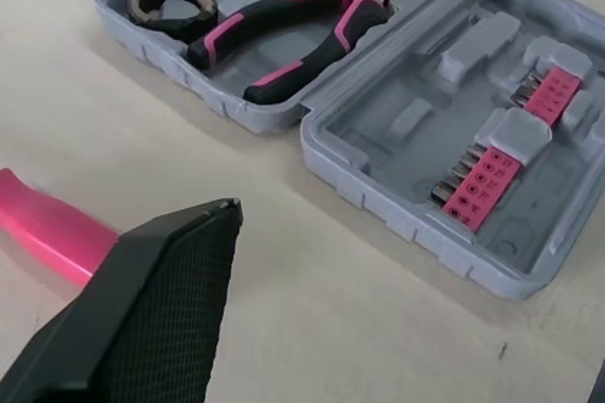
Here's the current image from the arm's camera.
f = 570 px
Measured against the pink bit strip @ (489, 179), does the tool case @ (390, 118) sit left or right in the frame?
left
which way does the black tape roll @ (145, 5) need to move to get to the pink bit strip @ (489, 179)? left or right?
right
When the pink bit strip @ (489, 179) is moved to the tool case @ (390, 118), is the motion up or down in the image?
up
